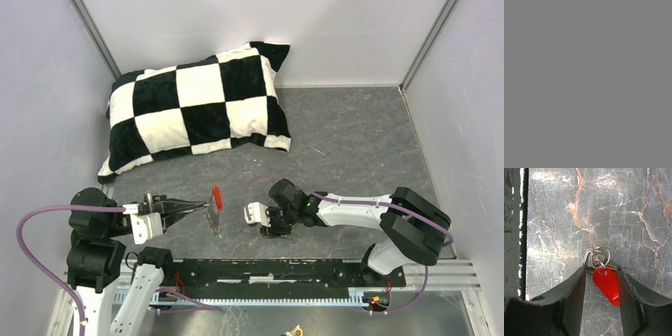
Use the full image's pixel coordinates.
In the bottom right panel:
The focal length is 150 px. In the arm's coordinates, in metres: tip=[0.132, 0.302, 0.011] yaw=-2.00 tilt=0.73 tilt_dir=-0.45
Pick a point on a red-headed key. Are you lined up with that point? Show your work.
Red-headed key: at (606, 285)
Where the gripper would land if it went straight down: (600, 268)
Gap right in the picture ≈ 0.005 m
Gap up in the picture ≈ -0.019 m
Picture right, in the arm's axes = (cos(yaw), sin(yaw)) = (cos(-2.00), sin(-2.00)) = (-0.416, -0.909)
Picture up, in the arm's axes = (-sin(yaw), cos(yaw)) = (0.909, -0.416)
Move = gap right × picture right + gap up × picture up = 0.005 × (-0.416, -0.909) + (-0.019) × (0.909, -0.416) = (-0.019, 0.003) m
Goal = tip + move = (0.132, 0.302) + (-0.019, 0.003) = (0.113, 0.305) m
Distance to move = √((-0.019)² + 0.003²) = 0.019 m
Lined up (within 0.02 m)? 0.019 < 0.02, so yes
